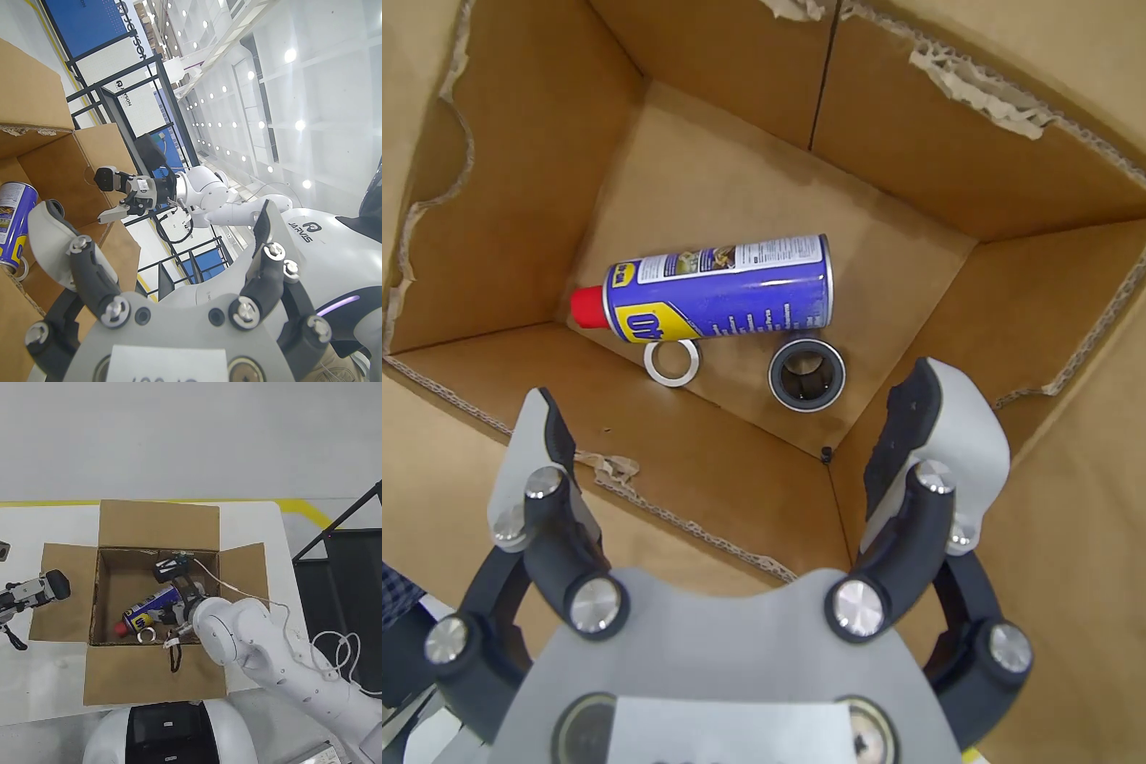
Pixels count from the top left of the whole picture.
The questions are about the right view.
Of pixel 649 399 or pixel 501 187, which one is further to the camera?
pixel 649 399

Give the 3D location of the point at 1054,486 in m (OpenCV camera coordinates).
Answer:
(0.118, 0.043, 0.145)

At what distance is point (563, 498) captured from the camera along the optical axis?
7.7 centimetres

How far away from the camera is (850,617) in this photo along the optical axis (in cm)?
5.7

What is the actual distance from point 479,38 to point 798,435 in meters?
0.327

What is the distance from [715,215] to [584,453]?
20.3 cm

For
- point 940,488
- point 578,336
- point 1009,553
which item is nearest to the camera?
point 940,488

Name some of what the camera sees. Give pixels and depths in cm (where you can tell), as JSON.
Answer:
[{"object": "silver ring", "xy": [670, 363]}, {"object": "black bearing", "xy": [805, 376], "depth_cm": 26.4}, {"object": "spray can", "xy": [723, 289], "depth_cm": 22.5}]

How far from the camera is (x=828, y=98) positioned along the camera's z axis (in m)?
0.174

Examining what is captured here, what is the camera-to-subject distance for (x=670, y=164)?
261mm

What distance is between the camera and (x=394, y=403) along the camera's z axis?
0.158 m

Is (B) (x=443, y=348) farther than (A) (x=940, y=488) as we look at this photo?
Yes

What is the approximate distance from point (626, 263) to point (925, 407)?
8.82 inches

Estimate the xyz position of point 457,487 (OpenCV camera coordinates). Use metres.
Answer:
(-0.162, 0.056, 0.166)

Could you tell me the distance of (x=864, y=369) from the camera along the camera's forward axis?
0.305 metres

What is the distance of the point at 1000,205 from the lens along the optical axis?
0.193 metres

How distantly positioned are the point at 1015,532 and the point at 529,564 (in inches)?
7.00

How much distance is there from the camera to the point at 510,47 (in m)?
0.146
